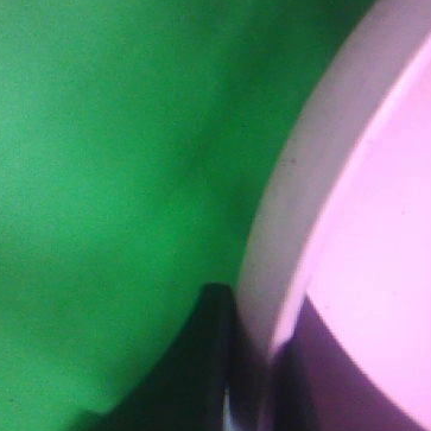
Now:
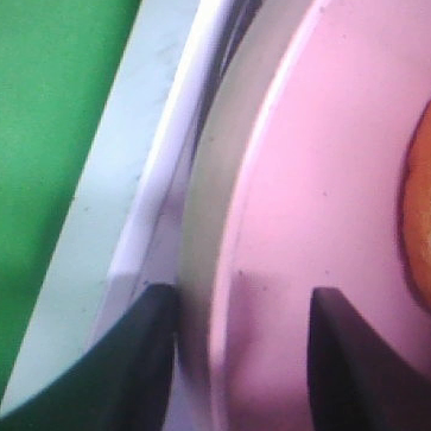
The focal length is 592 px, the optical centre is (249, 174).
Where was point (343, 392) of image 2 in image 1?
on the gripper
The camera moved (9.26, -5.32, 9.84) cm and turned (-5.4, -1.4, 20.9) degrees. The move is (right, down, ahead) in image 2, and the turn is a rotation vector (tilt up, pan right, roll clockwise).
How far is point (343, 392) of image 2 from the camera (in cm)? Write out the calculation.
In image 1: it moves with the camera, so can't triangulate
Estimated depth ≈ 10.2 cm
